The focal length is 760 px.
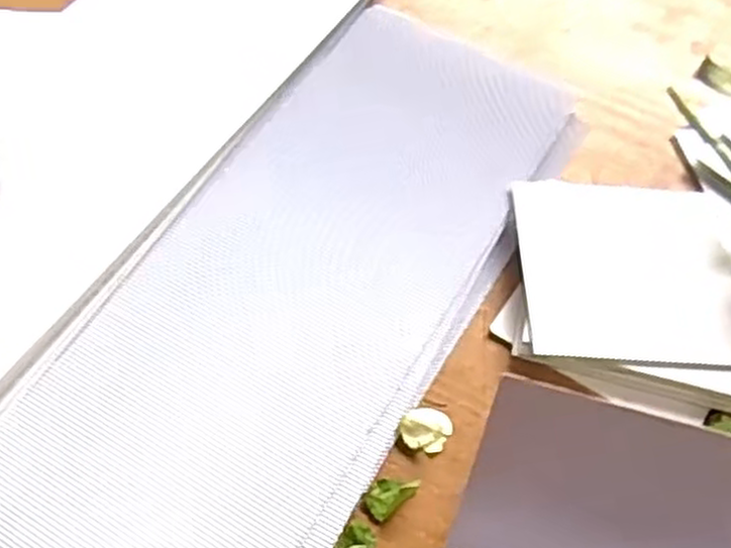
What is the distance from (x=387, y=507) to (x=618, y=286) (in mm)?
252

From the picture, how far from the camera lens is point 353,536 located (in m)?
0.48

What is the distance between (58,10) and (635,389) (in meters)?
0.59

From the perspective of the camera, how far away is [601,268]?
2.020ft

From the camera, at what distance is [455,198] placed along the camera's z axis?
25.52 inches

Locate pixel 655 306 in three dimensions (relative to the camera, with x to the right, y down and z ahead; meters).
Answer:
(0.210, 0.029, 0.606)

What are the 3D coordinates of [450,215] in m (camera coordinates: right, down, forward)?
(0.064, -0.043, 0.639)

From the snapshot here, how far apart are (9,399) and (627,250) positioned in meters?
0.47

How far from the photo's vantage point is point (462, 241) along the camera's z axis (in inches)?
24.66

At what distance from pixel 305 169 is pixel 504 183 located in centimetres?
16.0

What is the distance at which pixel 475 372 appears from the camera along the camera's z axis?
56.5 cm

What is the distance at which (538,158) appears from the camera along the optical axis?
0.67m

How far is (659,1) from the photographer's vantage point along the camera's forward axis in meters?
0.84

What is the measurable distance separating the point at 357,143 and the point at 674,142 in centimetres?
27.9

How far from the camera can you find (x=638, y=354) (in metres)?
0.58

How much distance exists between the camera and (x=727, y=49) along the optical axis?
804 millimetres

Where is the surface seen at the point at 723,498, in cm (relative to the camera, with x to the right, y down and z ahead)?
(14.3, 9.3, 32.5)

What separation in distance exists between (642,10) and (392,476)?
55.7 cm
